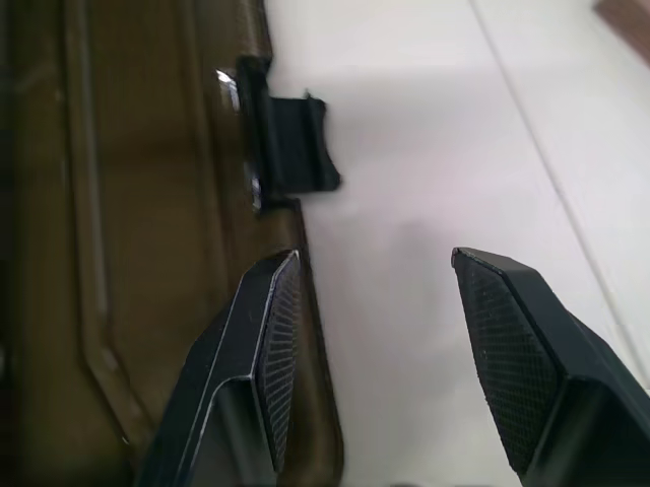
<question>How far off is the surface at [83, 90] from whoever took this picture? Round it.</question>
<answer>12 cm.</answer>
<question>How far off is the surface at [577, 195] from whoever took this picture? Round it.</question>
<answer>18 cm.</answer>
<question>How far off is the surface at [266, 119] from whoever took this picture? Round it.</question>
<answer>13 cm.</answer>
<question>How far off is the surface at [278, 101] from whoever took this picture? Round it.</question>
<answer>14 cm.</answer>
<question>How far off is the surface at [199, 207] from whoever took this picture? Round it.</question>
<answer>12 cm.</answer>
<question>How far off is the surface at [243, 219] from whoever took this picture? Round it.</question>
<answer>12 cm.</answer>
